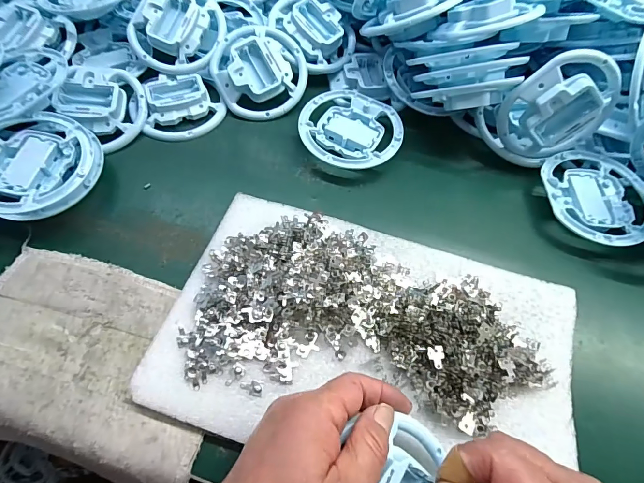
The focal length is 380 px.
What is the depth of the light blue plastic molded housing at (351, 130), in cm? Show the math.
Edges: (297, 130), (403, 130)
Real size ≈ 10.9 cm
Size in pixels = 403 - 297 = 106 px
Distance from the camera = focal length · real size / size in pixels = 380 · 10.9 / 106 = 39.1 cm
